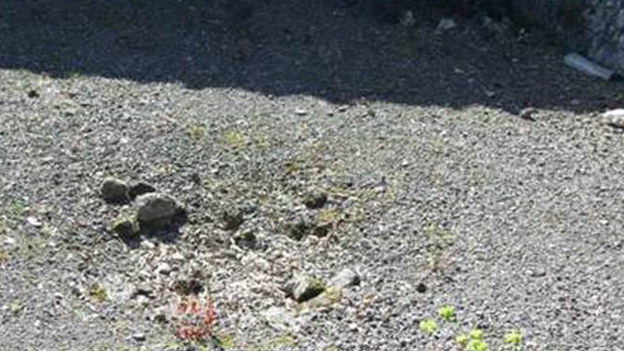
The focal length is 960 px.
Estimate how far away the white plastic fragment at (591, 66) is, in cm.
688.7
